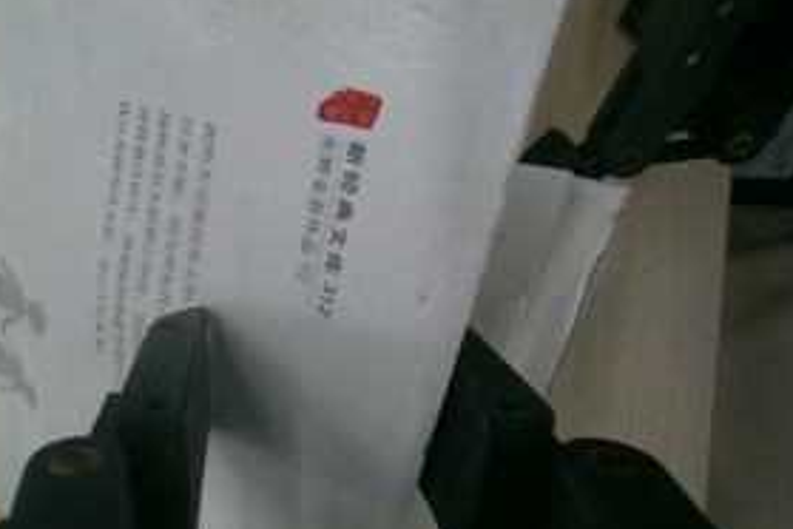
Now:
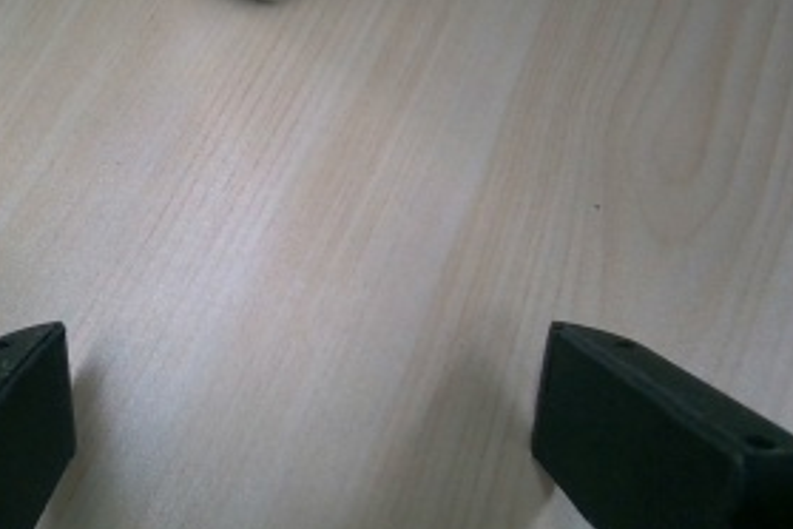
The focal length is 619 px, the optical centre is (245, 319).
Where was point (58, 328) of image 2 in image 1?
on the gripper
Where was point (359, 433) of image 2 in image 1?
out of view
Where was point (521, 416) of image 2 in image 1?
out of view
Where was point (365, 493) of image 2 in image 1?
out of view
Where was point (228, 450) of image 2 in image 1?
out of view
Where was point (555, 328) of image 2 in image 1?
on the gripper
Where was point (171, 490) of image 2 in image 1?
out of view
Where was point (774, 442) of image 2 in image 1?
on the gripper
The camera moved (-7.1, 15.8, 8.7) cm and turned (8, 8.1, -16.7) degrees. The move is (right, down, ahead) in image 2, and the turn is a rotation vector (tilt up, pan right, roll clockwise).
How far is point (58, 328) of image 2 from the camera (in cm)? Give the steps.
Same point in image 1: it moves with the camera, so can't triangulate
Depth by eye ≈ 8.5 cm
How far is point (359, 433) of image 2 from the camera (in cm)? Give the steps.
Same point in image 1: out of view, so can't triangulate
Depth by eye ≈ 10.5 cm
